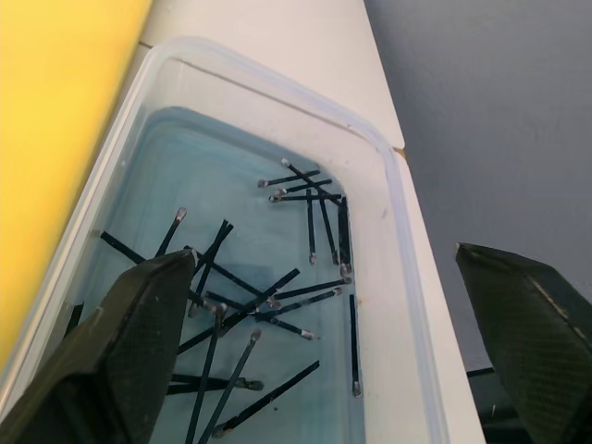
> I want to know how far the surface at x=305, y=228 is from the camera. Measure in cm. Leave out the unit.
21.2
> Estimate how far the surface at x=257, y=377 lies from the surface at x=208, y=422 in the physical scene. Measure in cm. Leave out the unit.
2.7
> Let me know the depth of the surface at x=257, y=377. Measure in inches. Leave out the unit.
6.2
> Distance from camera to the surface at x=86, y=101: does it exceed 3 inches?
yes
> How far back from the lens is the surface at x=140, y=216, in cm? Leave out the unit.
16.5
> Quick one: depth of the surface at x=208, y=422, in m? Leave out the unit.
0.138
